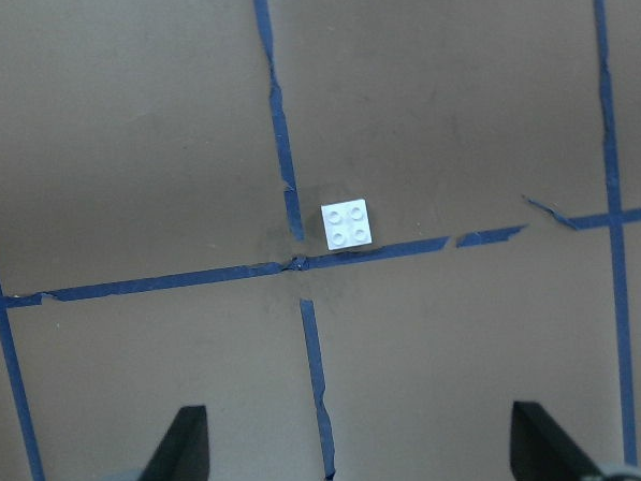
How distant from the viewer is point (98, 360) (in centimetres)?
39.5

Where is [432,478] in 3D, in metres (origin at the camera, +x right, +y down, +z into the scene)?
(0.089, 0.191, 0.399)

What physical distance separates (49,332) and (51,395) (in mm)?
53

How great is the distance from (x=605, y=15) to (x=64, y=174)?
16.29 inches

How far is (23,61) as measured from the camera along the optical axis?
367 mm

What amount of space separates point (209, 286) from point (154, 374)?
8.5 cm

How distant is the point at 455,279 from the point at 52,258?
311 mm

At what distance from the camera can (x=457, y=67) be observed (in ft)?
1.173

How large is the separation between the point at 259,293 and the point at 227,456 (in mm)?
137

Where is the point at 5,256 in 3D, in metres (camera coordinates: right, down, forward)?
(-0.245, 0.012, 0.387)

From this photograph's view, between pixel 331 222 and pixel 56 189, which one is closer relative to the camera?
pixel 331 222

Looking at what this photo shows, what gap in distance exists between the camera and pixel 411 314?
15.05 inches

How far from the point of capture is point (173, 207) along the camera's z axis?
37.7 cm

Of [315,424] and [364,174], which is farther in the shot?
[315,424]

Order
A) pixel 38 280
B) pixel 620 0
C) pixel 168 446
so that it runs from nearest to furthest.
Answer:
pixel 168 446, pixel 620 0, pixel 38 280

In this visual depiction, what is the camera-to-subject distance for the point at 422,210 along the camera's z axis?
37.2 cm

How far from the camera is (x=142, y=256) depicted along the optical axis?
1.256ft

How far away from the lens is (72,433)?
0.405m

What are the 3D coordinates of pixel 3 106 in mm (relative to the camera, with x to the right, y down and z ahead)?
(-238, -101, 372)

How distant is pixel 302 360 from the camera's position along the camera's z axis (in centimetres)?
39.0

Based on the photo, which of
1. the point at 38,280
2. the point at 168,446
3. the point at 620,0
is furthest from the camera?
the point at 38,280

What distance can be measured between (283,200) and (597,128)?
0.237 meters

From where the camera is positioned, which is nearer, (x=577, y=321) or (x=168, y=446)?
(x=168, y=446)
